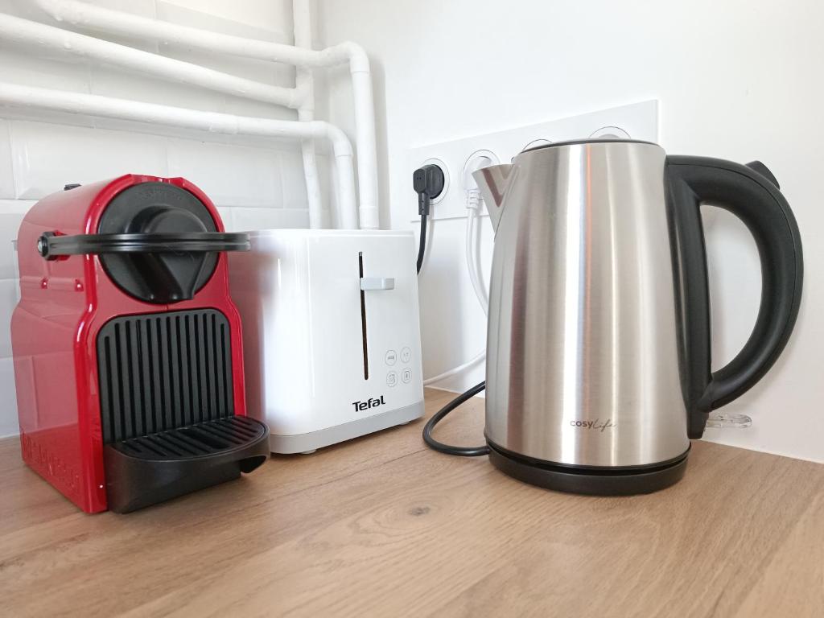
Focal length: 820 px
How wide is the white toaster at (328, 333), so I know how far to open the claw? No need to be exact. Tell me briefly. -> That'd be about 18 cm.
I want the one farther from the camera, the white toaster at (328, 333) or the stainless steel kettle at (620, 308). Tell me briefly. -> The white toaster.
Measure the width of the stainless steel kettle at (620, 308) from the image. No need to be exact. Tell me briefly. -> Around 21 cm across.
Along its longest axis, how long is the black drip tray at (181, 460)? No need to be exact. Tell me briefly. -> Around 11 cm long.
